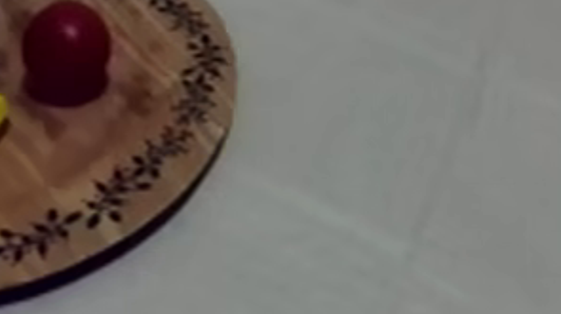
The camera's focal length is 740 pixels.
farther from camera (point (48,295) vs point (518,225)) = point (518,225)
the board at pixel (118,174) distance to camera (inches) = 13
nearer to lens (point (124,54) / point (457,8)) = point (124,54)
